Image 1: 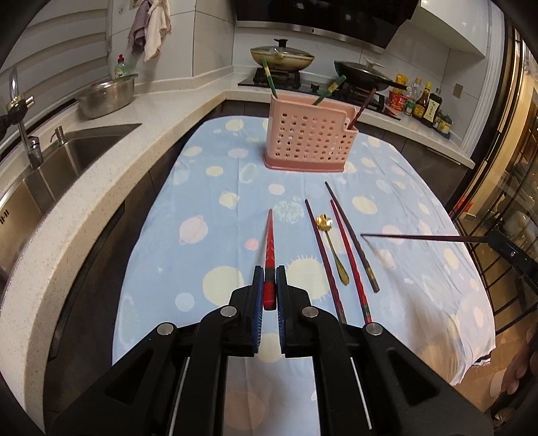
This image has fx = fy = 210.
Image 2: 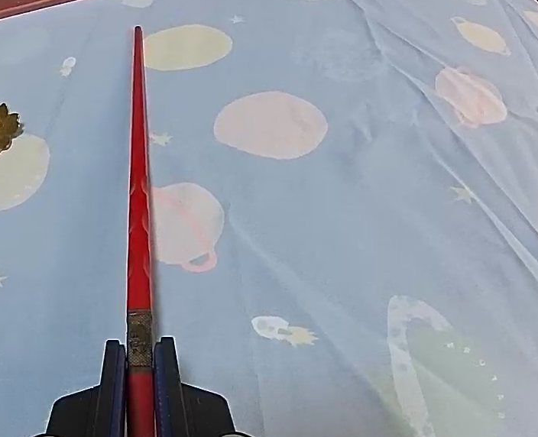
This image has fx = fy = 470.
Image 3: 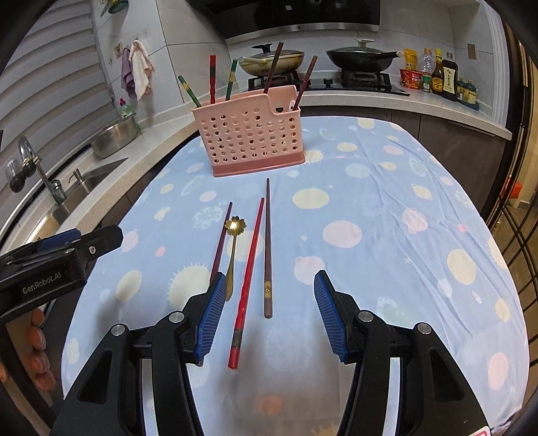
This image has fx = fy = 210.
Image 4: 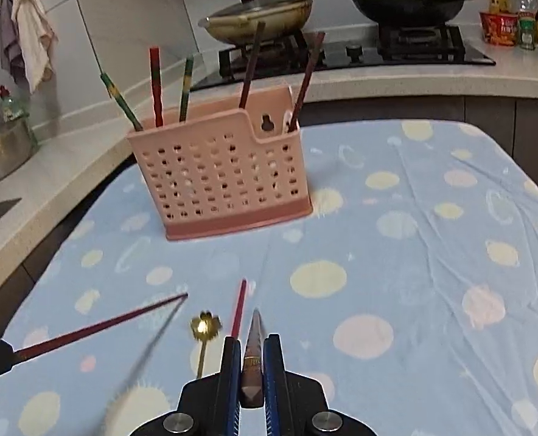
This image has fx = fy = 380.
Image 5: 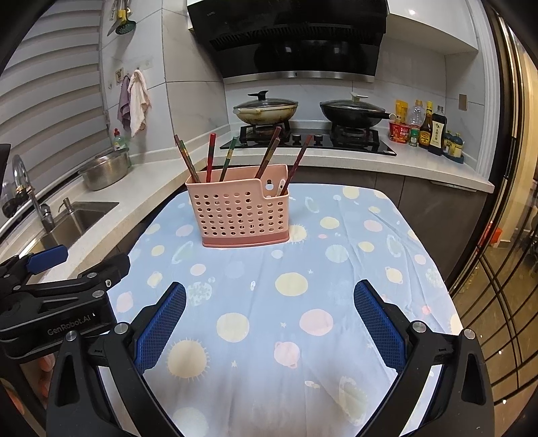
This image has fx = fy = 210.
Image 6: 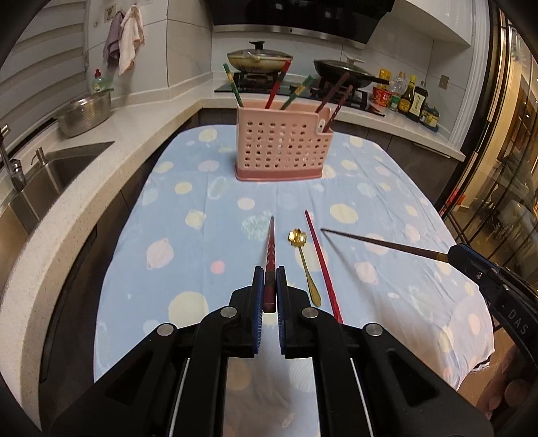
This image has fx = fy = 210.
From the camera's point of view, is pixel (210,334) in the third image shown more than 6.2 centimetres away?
Yes
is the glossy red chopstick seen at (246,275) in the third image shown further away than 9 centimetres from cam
Yes
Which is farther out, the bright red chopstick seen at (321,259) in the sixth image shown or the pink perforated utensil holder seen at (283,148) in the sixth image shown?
I'd go with the pink perforated utensil holder.
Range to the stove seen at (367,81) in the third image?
Depth: 69.3 centimetres.
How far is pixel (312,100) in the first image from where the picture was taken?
Around 36.9 centimetres.
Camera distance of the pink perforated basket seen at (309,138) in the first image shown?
37.2 centimetres.
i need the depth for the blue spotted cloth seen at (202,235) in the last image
Roughly 29.1 centimetres.
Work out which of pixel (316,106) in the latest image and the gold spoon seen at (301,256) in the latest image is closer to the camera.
The gold spoon seen at (301,256) in the latest image is closest.
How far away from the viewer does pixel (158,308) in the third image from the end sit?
Roughly 35.8 centimetres.
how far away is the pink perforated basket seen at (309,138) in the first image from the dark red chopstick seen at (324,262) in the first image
23.7 centimetres or so.
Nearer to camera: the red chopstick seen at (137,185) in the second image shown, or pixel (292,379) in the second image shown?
Going with pixel (292,379) in the second image shown.
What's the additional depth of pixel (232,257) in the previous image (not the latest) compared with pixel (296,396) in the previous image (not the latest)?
Pixel (232,257) in the previous image (not the latest) is farther by 20.9 centimetres.
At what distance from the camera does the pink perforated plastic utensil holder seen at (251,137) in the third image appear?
I'd say 34.0 centimetres.
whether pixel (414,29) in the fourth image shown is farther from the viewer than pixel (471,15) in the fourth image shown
No
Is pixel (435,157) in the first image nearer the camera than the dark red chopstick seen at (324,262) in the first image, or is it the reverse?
The dark red chopstick seen at (324,262) in the first image is nearer the lens.
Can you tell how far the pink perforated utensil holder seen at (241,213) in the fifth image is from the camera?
Close to 38.4 centimetres.
